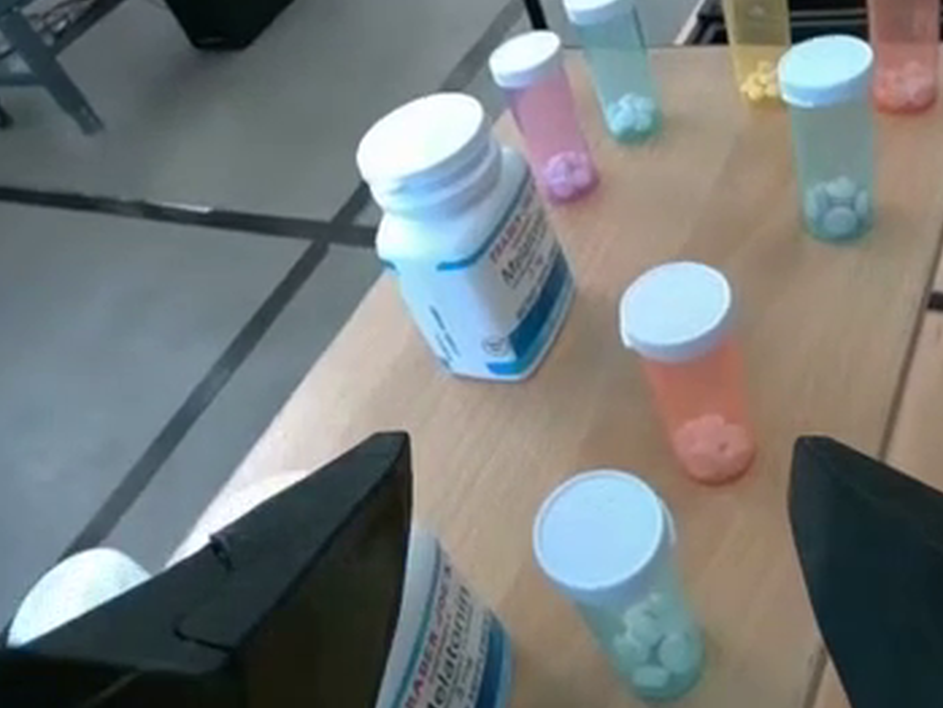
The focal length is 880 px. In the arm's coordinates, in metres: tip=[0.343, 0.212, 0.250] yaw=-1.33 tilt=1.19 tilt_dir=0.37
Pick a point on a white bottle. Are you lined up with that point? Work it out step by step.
White bottle: pixel (420, 676)
Where the gripper would land if lowered straight down: below the image
Offset right in the image: about -0.057 m
Offset up in the image: about 0.012 m
Image right, in the arm's axes = (cos(yaw), sin(yaw)) = (cos(-1.33), sin(-1.33)) = (0.238, -0.971)
Image up, in the arm's axes = (-sin(yaw), cos(yaw)) = (0.971, 0.238)
Move = offset right * image right + offset up * image up = -0.057 * (0.238, -0.971) + 0.012 * (0.971, 0.238) = (-0.002, 0.058) m
New position = tip + move = (0.343, 0.212) + (-0.002, 0.058) = (0.341, 0.270) m
Distance to move = sqrt((-0.002)^2 + 0.058^2) = 0.058 m
Lined up (within 0.02 m)? 0.058 >= 0.02, so no
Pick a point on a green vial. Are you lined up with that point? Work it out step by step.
Green vial: pixel (620, 590)
Where the gripper would land if lowered straight down: below the image
Offset right in the image: about -0.014 m
Offset up in the image: about 0.020 m
Image right, in the arm's axes = (cos(yaw), sin(yaw)) = (cos(-1.33), sin(-1.33)) = (0.238, -0.971)
Image up, in the arm's axes = (-sin(yaw), cos(yaw)) = (0.971, 0.238)
Move = offset right * image right + offset up * image up = -0.014 * (0.238, -0.971) + 0.020 * (0.971, 0.238) = (0.016, 0.018) m
New position = tip + move = (0.343, 0.212) + (0.016, 0.018) = (0.359, 0.230) m
Distance to move = sqrt(0.016^2 + 0.018^2) = 0.024 m
Lined up (within 0.02 m)? 0.024 >= 0.02, so no
